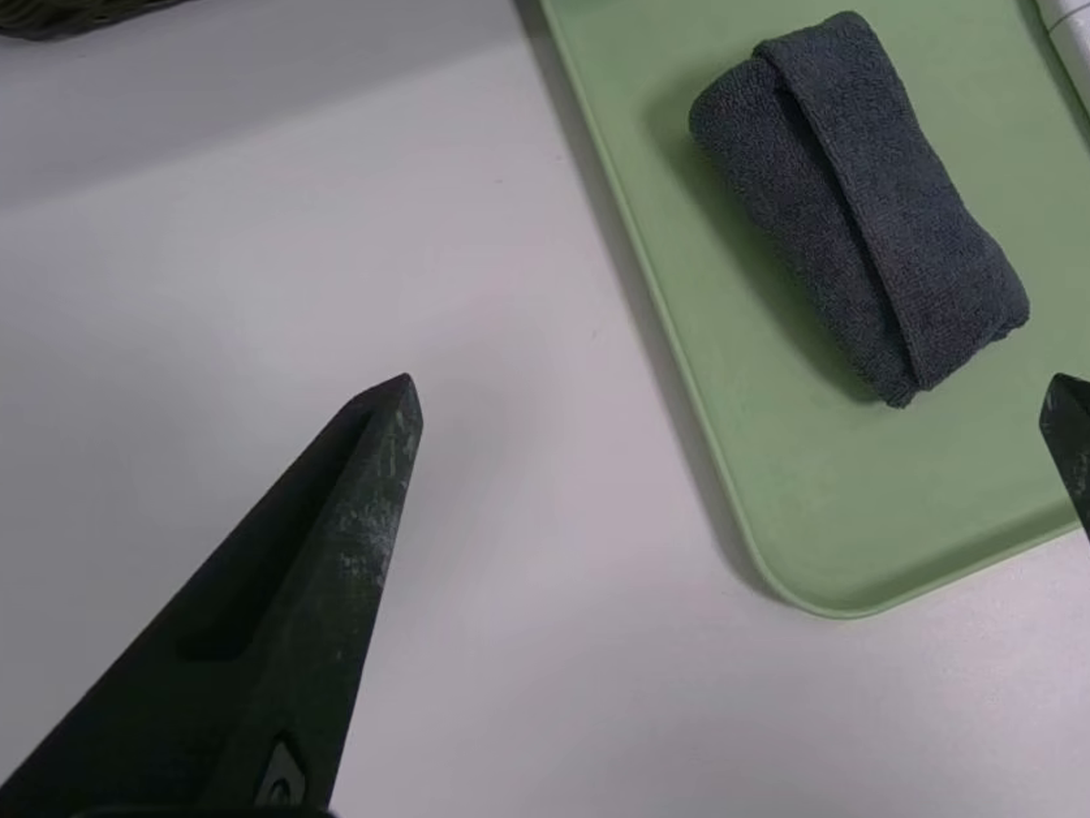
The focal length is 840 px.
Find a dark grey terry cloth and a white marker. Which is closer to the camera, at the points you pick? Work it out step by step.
Dark grey terry cloth: pixel (800, 121), depth ≈ 25.4 cm
White marker: pixel (1071, 14), depth ≈ 29.4 cm
Depths: 25.4 < 29.4
Answer: dark grey terry cloth
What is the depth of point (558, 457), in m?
0.280
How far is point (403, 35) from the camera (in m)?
0.286
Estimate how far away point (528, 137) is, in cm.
28.8
